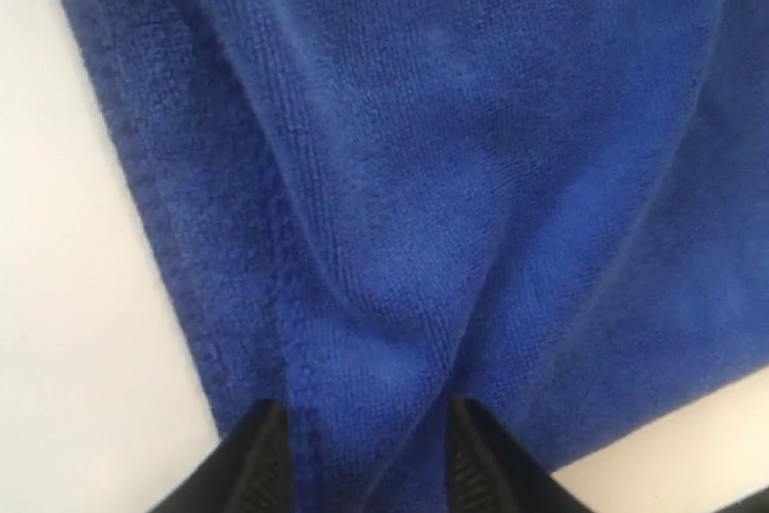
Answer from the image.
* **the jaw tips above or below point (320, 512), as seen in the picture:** above
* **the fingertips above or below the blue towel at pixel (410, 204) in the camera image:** below
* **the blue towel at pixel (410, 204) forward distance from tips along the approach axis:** 35 millimetres
